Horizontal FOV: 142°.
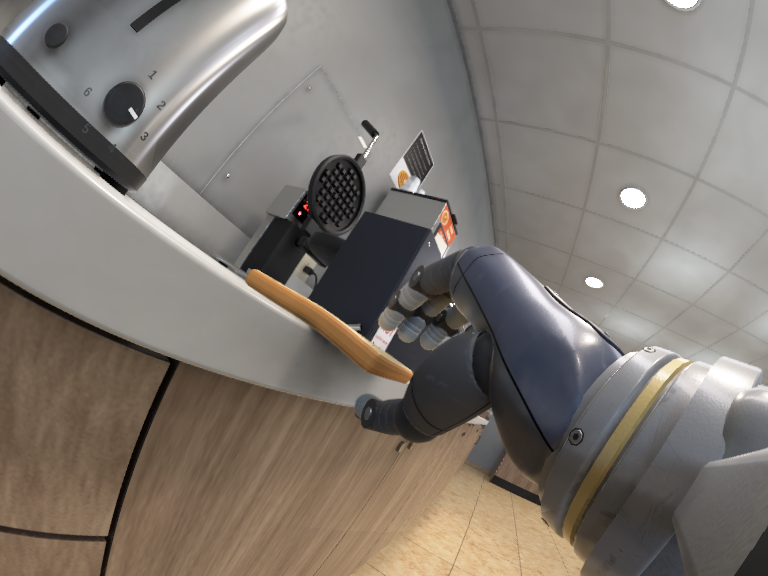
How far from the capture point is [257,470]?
200mm

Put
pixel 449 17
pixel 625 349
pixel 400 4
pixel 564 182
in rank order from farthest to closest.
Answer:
pixel 625 349, pixel 564 182, pixel 449 17, pixel 400 4

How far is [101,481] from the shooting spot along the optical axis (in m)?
0.092

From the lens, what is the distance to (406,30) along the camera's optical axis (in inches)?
36.55

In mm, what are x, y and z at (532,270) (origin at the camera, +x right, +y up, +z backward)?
(1524, 180, -2932)

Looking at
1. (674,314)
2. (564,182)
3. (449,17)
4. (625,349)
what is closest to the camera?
(449,17)

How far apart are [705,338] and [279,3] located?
369.5 centimetres

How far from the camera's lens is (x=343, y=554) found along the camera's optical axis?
535mm

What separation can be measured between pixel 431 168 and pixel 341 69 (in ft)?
2.450

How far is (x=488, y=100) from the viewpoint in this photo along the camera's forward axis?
4.926ft

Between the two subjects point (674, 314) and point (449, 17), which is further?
point (674, 314)

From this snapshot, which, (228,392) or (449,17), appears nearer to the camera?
(228,392)

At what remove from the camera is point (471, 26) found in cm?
110.5

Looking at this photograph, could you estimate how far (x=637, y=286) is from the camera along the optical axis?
2.052 meters

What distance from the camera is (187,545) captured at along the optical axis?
0.151m

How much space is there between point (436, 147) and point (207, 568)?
5.358ft

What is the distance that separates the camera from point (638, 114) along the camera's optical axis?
3.211ft

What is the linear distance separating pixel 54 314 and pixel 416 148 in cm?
139.2

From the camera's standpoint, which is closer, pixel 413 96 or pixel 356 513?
pixel 356 513

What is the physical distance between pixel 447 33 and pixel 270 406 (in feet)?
5.449

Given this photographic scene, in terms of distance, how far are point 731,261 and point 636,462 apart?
252.0 centimetres

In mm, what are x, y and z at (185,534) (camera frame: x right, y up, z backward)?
(-152, -188, -148)

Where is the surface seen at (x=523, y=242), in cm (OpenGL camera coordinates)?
(126.9, 41.4, -260.7)
